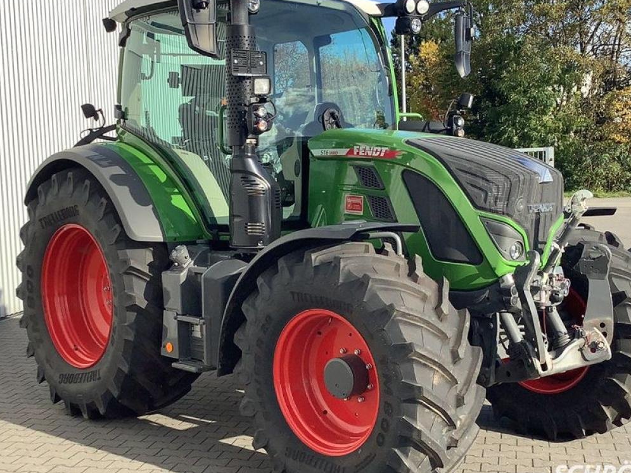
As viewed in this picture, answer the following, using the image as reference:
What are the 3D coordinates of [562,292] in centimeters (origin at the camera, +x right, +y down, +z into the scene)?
(131, 30, 403)

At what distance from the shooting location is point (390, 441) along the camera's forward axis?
343 centimetres

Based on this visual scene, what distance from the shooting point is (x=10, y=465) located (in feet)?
14.7

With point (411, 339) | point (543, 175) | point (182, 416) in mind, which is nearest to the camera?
point (411, 339)

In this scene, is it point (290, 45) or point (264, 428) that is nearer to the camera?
point (264, 428)

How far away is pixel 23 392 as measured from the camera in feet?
19.8

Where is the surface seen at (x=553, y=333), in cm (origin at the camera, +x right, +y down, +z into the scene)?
(129, 53, 411)

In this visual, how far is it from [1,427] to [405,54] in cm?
395

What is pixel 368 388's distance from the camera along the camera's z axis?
374 centimetres

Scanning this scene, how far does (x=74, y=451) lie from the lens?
4670mm

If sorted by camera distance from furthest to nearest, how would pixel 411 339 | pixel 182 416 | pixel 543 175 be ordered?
pixel 182 416 > pixel 543 175 > pixel 411 339

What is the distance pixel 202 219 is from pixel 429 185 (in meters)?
1.61

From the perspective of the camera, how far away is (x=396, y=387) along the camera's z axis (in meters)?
3.39

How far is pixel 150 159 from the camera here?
517cm

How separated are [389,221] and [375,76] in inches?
52.6

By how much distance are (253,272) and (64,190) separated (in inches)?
72.5

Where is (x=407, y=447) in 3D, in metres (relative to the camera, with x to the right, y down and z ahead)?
(0.41, 0.94, 3.38)

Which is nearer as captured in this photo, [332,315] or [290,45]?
[332,315]

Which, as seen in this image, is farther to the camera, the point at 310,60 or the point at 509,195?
the point at 310,60

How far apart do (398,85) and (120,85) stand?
2.02 m

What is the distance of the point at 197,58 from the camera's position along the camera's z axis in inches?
194

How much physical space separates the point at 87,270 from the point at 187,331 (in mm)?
1459

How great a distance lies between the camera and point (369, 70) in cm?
499
